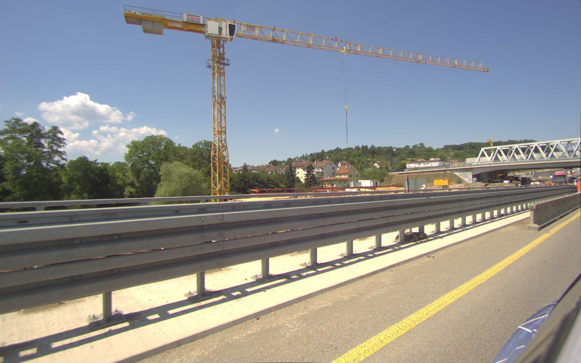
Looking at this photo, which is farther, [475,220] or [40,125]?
[40,125]

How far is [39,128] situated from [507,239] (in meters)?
74.1

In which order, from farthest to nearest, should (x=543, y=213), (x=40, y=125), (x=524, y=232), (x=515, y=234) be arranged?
1. (x=40, y=125)
2. (x=543, y=213)
3. (x=524, y=232)
4. (x=515, y=234)

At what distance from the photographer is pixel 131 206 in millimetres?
3108

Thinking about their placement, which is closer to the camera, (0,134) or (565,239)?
(565,239)

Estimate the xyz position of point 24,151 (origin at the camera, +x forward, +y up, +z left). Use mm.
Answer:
(51921, 4476, 45326)

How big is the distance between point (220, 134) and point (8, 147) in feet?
116

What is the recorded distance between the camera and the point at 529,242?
7.30 metres

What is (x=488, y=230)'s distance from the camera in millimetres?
8564

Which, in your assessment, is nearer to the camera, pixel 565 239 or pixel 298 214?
pixel 298 214

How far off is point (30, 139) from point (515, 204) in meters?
71.5

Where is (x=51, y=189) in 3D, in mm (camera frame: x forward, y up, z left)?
(60779, -2170, 47627)

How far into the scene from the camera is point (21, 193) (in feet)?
162

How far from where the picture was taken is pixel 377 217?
575 cm

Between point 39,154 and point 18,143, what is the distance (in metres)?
7.90

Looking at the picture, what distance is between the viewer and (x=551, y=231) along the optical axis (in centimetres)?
872

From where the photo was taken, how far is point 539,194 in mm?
15735

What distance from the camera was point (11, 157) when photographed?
49.0 metres

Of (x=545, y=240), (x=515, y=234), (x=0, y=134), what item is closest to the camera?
(x=545, y=240)

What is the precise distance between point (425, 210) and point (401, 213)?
152cm

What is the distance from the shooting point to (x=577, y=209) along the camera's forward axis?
597 inches

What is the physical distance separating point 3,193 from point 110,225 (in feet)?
124

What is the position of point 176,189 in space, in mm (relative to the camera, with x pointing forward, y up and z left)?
(67380, -2431, 24743)
